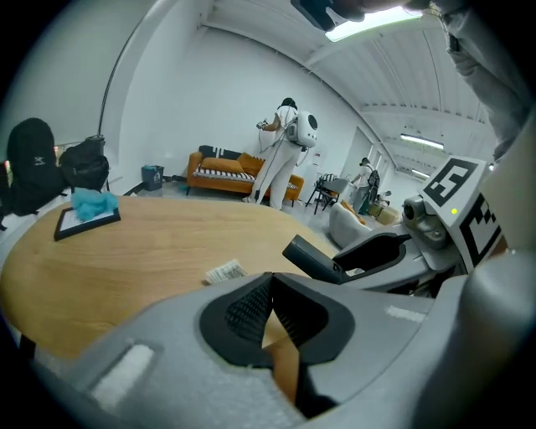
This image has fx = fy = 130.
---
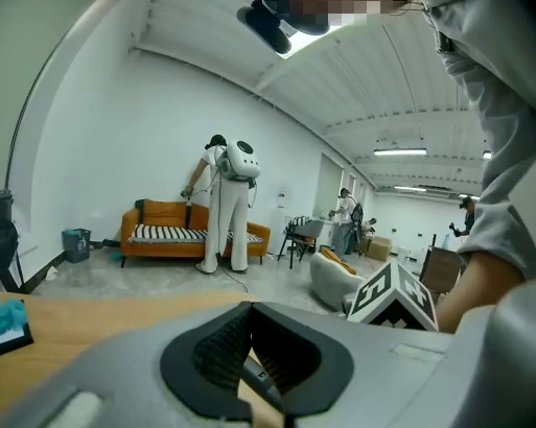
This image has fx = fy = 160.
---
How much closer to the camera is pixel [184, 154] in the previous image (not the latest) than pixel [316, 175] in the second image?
197 centimetres.
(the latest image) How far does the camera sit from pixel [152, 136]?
155 centimetres.
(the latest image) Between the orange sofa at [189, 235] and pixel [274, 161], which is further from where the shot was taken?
Pixel [274, 161].
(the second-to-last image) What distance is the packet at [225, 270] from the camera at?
20 centimetres.
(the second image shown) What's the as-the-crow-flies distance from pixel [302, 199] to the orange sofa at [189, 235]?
255 centimetres.
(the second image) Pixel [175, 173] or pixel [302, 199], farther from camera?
Pixel [302, 199].
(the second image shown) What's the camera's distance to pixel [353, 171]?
491 centimetres.
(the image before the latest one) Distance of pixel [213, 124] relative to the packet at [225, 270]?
221 centimetres.
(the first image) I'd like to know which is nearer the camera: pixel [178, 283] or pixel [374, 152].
Pixel [178, 283].
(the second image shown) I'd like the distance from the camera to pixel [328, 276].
128 centimetres.
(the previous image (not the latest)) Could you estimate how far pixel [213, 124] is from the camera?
166 centimetres.
